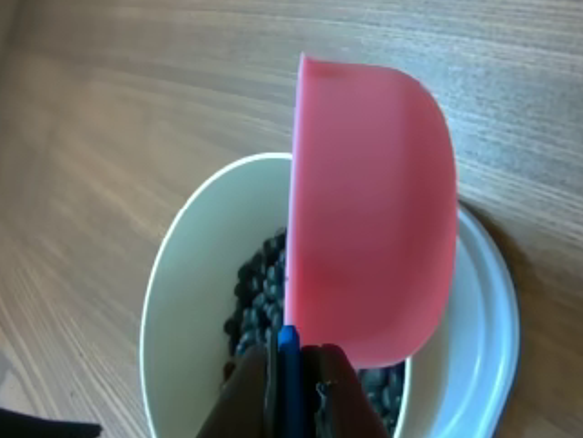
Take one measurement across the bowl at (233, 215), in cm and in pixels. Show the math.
Physical size ~ 14.5 cm
Opposite edges: (148, 422), (255, 156)
Size in pixels = sqrt((255 - 148)**2 + (422 - 156)**2) = 287 px
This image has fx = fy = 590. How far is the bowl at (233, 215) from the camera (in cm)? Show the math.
Depth = focal length * physical size / size in pixels = 590 * 14.5 / 287 = 29.8 cm
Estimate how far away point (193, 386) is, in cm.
31.2
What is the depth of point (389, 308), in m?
0.119
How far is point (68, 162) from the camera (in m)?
0.647
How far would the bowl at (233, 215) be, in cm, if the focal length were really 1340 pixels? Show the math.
Depth = focal length * physical size / size in pixels = 1340 * 14.5 / 287 = 67.7 cm
